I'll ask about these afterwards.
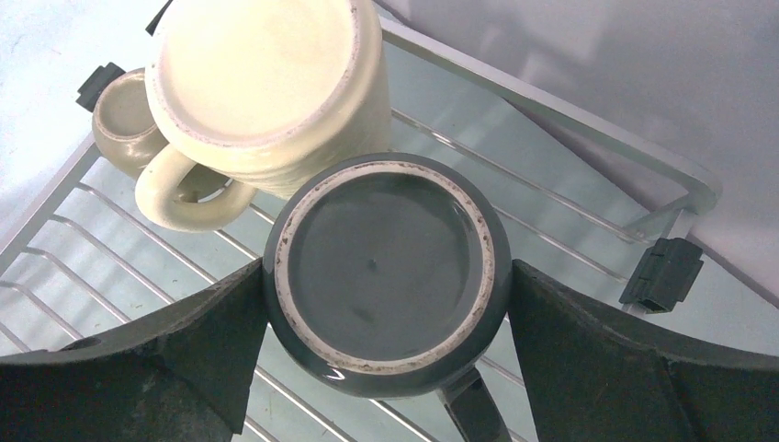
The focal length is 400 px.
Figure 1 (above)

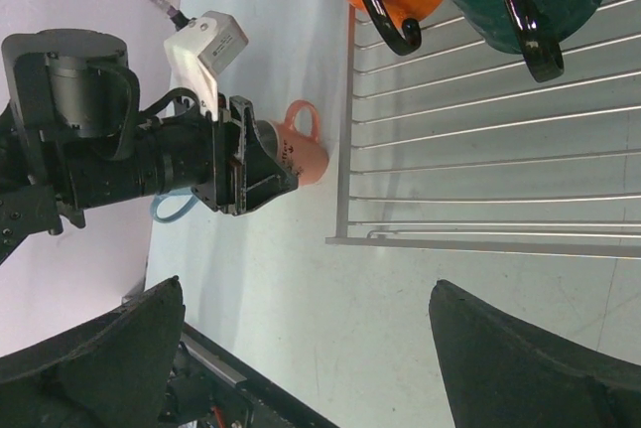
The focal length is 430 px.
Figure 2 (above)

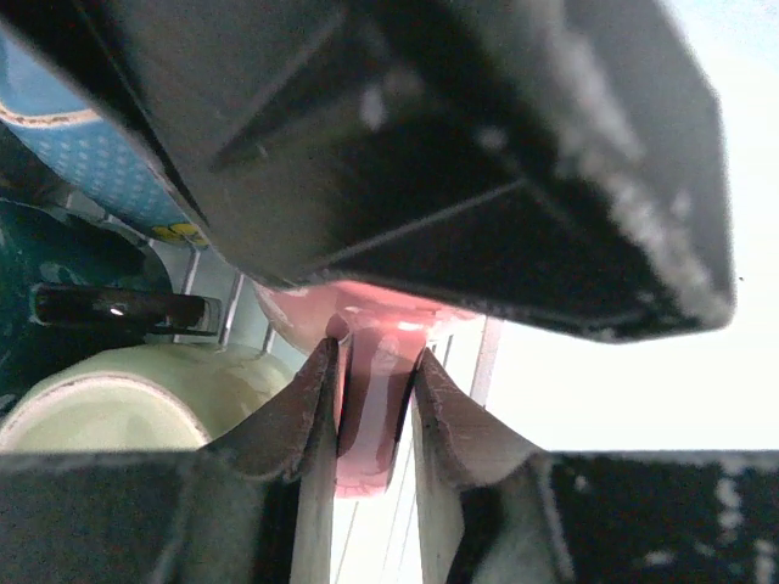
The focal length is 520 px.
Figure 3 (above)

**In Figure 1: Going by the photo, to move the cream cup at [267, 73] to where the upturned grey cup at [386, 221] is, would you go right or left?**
Right

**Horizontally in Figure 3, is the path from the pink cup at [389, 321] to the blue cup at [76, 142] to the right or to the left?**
Left

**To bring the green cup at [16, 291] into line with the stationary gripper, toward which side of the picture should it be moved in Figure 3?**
Right

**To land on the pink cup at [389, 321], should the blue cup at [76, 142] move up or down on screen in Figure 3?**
Down

